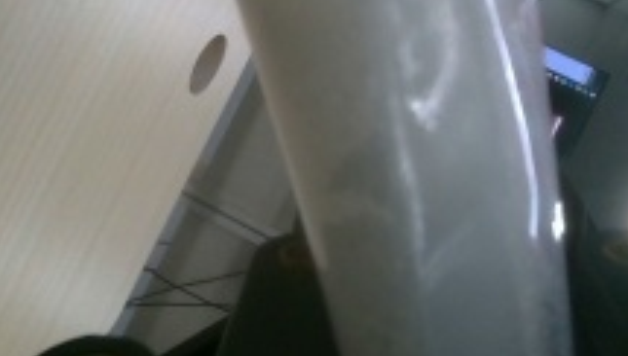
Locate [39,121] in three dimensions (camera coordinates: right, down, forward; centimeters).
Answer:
(-13.1, -2.8, 31.5)

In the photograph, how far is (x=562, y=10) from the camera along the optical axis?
367.4 centimetres

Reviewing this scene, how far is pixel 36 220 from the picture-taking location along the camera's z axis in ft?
1.21

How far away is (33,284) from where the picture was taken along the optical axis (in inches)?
15.98

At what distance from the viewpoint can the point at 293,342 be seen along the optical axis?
68 mm

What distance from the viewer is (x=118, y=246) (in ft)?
1.69

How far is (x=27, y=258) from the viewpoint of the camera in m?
0.38

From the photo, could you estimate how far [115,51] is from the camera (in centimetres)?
34.7

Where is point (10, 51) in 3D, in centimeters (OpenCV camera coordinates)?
(-12.4, -5.3, 26.8)

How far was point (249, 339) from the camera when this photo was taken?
0.07 meters

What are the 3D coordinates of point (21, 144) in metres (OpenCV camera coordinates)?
(-0.137, -0.017, 0.313)

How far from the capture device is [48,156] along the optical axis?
0.34 m
